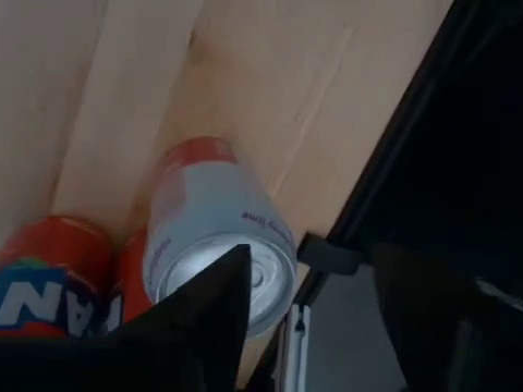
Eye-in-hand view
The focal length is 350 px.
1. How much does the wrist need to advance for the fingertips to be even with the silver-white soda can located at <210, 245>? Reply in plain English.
Roughly 0.019 m ahead of the tips.
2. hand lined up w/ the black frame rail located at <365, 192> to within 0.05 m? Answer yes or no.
No
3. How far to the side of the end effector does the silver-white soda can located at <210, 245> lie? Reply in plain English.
0.034 m left or so.
